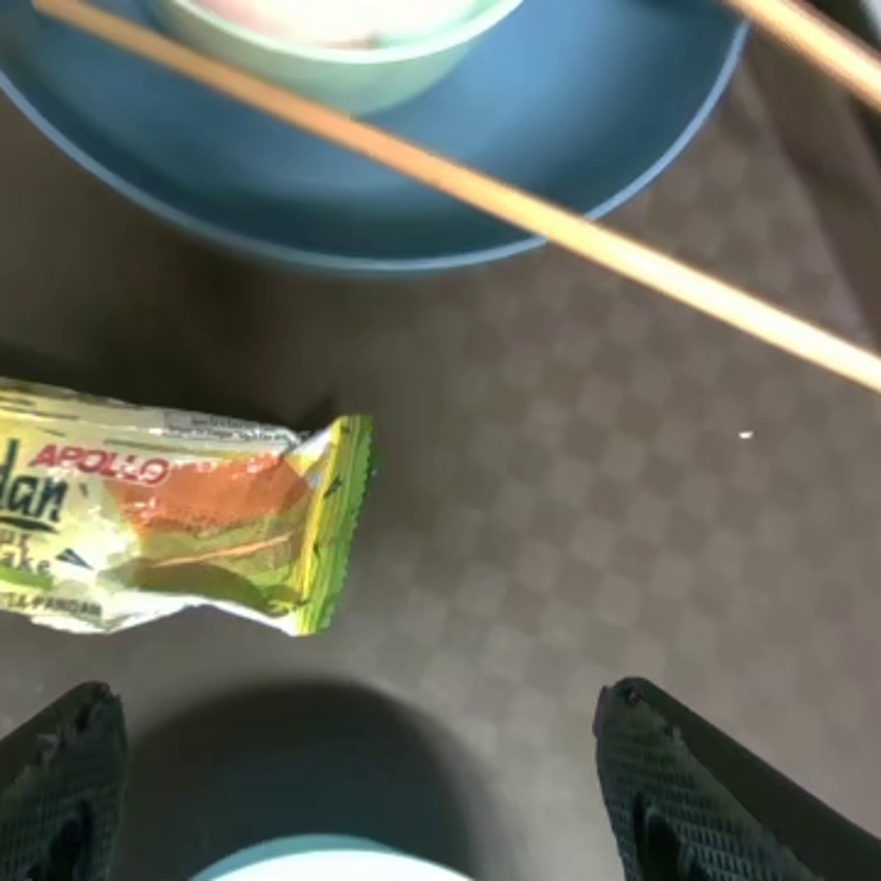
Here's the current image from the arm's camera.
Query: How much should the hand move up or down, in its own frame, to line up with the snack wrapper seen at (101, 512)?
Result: Move the gripper 1.2 inches down.
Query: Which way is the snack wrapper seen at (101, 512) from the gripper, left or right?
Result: I'd say left.
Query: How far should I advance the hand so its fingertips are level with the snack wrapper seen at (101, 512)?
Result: 3.9 inches along the approach axis.
